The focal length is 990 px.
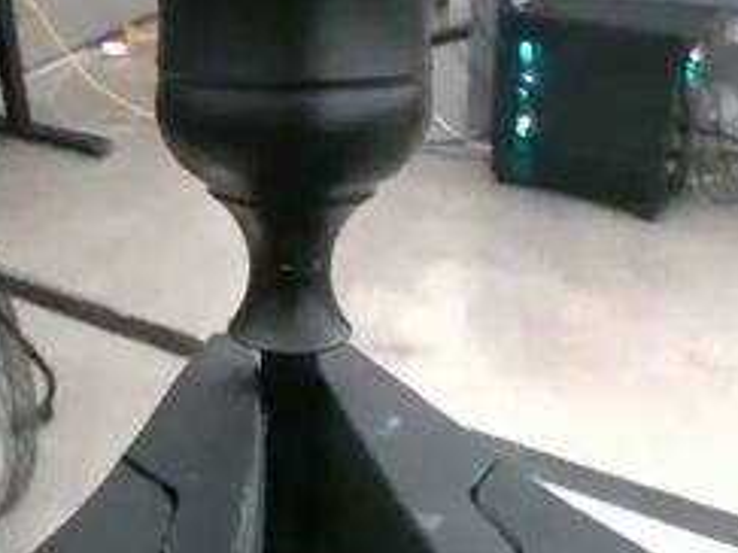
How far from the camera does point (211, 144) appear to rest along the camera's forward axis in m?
0.092

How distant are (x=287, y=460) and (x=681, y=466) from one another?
1.818 m

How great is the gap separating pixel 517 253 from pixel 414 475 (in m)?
2.362

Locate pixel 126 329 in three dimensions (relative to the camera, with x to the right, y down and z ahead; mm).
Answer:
(-537, 117, 2127)

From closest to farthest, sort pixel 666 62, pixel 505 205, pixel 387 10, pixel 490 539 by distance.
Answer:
pixel 490 539, pixel 387 10, pixel 666 62, pixel 505 205

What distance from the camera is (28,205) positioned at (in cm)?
264.6

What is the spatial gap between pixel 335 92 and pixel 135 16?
4217 millimetres

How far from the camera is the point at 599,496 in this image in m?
1.737

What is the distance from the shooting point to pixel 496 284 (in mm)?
2293

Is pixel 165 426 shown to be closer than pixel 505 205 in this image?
Yes

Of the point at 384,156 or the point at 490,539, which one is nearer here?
the point at 490,539

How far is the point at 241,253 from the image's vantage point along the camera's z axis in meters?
2.409

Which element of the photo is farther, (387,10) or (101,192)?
(101,192)

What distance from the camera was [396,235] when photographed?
2484mm

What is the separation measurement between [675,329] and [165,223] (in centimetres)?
124.0

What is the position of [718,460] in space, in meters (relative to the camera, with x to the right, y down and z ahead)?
(0.576, 0.306, 1.817)

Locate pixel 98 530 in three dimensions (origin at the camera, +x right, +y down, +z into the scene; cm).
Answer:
(-1.8, 1.6, 6.3)

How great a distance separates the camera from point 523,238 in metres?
2.470

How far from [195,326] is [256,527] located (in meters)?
2.107

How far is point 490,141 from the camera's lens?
8.998 ft

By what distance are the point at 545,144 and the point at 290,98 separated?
2610 millimetres

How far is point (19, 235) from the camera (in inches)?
98.12

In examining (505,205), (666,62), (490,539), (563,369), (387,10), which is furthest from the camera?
(505,205)
